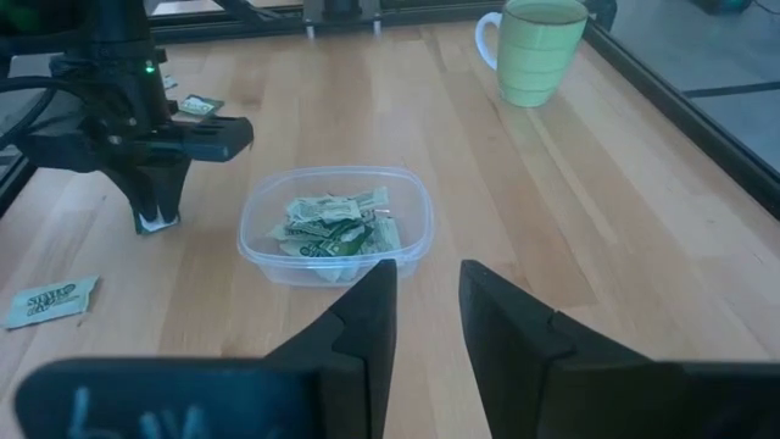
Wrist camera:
Operator: If the column index for the green mug at (540,24) were accidentally copied from the whitish packet at (55,300), would it be too small or too large, with columns numbered left to right?
A: too large B: too small
Robot: B
Operator: Which way should the wrist shift in the image, right or left, to go from hovering above the whitish packet at (55,300) to hovering above the green mug at (540,24)?
A: right B: left
Robot: A
